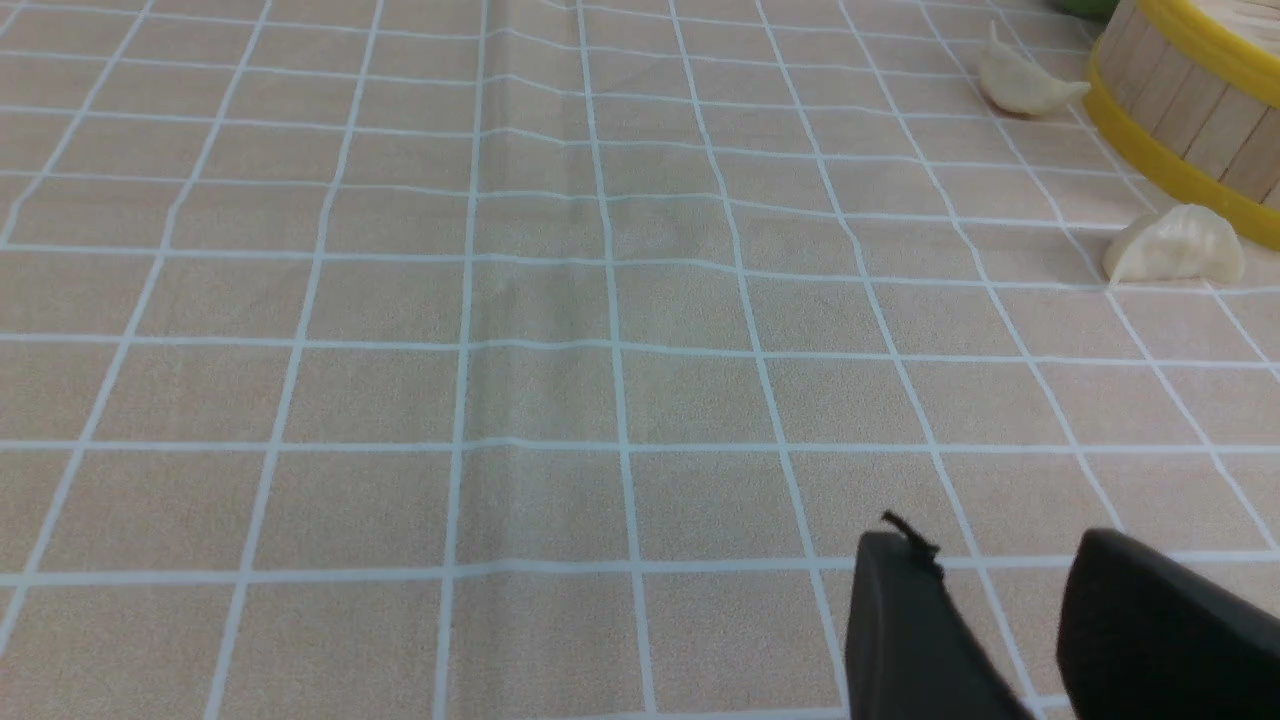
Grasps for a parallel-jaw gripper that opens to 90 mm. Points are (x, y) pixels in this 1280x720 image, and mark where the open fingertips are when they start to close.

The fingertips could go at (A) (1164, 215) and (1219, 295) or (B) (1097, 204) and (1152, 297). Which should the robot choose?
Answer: A

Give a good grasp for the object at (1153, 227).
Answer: [[1147, 208], [1215, 301]]

